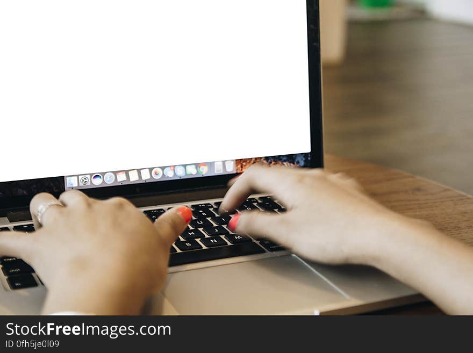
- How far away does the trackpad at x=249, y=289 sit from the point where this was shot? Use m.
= 0.585
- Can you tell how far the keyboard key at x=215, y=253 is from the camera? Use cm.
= 62.5
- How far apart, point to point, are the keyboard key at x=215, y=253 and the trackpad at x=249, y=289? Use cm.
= 5.0
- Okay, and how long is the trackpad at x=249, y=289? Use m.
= 0.118
